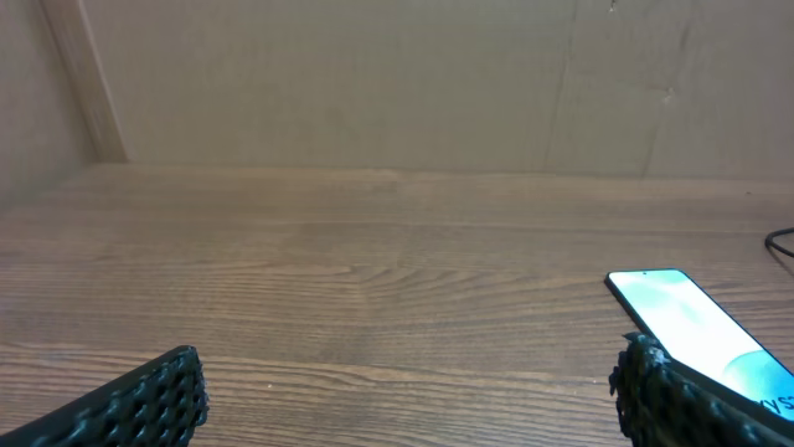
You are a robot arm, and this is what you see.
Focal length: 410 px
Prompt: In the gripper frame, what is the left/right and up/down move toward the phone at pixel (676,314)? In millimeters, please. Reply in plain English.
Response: The sideways and vertical offset from the gripper's axis to the phone at pixel (676,314) is 230 millimeters right and 140 millimeters down.

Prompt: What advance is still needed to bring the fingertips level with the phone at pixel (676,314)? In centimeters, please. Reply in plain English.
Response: In the pointing direction, the distance still to close between the jaws and the phone at pixel (676,314) is 19.3 centimeters.

